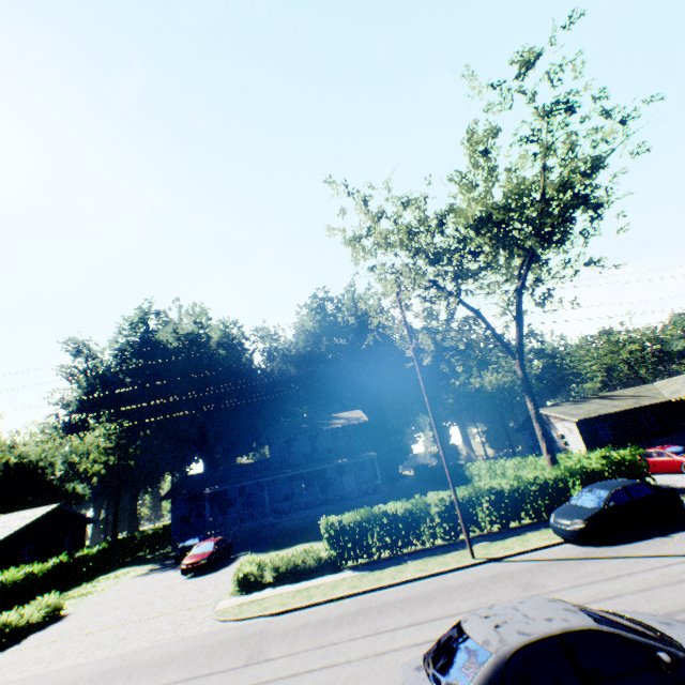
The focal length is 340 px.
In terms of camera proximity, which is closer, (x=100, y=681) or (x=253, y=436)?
(x=100, y=681)

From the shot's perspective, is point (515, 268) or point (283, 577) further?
point (515, 268)

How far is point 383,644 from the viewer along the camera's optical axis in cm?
858

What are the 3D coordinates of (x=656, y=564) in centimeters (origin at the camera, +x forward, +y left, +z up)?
(978, -897, -634)

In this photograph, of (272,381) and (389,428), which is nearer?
(272,381)

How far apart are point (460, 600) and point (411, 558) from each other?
5397 mm

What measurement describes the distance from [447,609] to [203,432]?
161 ft

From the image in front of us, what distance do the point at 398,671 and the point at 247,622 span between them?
22.8ft

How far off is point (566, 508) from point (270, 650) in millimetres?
11873

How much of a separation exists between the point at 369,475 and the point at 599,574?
26581 millimetres

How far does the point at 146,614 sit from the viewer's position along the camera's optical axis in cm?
1547

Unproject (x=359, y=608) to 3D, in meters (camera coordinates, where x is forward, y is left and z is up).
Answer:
(11.18, -0.54, -8.68)

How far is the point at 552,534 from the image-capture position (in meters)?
14.2

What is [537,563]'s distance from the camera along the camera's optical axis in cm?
1175

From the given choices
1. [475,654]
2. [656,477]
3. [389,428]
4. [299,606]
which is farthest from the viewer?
[389,428]

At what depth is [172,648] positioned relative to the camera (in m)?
11.1

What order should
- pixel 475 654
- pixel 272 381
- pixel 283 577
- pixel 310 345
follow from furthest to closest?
pixel 310 345 > pixel 272 381 > pixel 283 577 > pixel 475 654

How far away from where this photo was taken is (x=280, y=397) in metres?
56.4

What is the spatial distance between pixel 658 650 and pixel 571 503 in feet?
36.5

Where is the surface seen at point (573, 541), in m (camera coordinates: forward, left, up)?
(13.25, -8.92, -7.68)

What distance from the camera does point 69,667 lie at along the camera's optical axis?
11.3m

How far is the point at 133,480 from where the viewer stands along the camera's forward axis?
6944 cm

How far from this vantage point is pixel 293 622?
11180 millimetres
